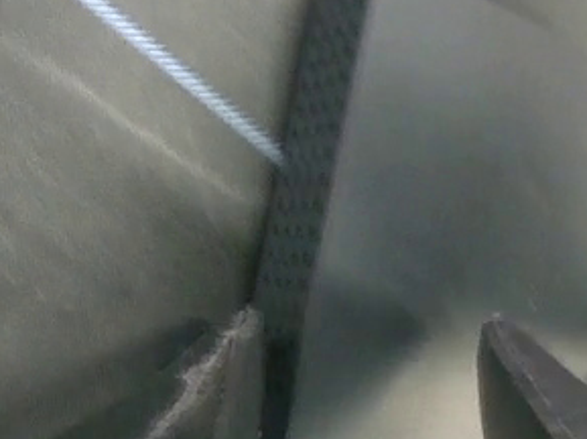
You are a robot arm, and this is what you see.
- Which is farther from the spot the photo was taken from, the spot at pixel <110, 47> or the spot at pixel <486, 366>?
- the spot at pixel <110, 47>
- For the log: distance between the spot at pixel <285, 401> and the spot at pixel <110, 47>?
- 7.3cm
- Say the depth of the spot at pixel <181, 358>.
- 12.5cm
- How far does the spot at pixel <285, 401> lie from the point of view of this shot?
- 14.3cm
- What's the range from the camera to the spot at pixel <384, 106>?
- 15.1cm
